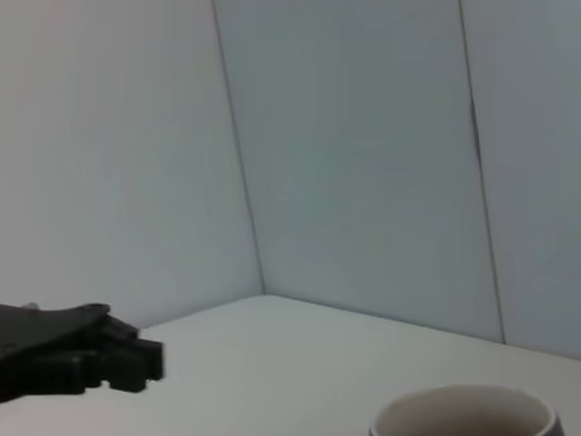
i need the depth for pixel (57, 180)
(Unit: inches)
36.1 inches
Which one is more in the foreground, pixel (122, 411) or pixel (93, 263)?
Pixel (122, 411)
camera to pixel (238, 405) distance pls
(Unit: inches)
26.0 inches
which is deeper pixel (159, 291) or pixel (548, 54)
Pixel (159, 291)
